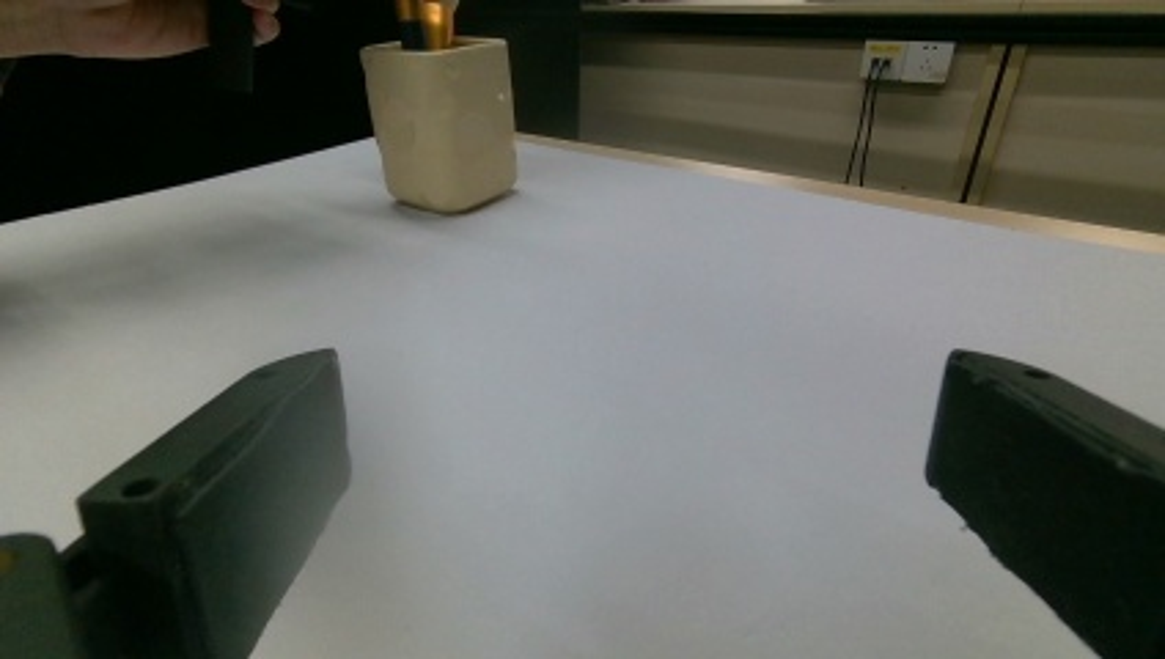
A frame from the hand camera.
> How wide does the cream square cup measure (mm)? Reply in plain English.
Somewhere near 96 mm.
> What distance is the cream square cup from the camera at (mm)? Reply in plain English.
Roughly 381 mm.
